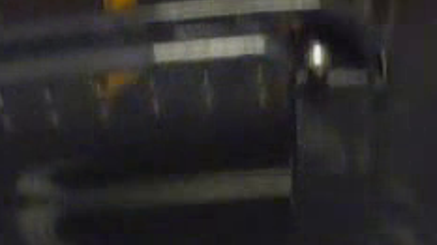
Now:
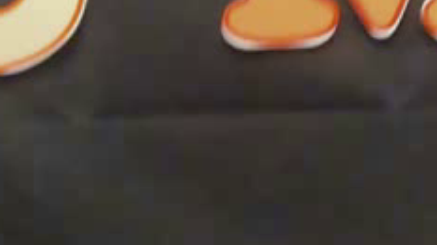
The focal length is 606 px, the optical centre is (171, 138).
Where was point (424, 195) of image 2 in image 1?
out of view
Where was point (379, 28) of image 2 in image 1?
out of view
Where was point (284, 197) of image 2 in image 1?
out of view
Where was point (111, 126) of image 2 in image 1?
out of view
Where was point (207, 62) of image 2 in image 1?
out of view
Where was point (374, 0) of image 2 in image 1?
out of view
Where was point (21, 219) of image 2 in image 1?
out of view
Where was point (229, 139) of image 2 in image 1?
out of view
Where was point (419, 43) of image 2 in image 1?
out of view
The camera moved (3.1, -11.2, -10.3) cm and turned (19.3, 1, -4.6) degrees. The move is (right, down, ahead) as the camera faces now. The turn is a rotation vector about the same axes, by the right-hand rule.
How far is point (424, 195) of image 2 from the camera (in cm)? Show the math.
Match in image 1: out of view, so can't triangulate
Estimated depth ~ 61.4 cm
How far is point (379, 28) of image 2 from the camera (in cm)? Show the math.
Match in image 1: out of view, so can't triangulate
Estimated depth ~ 58.5 cm
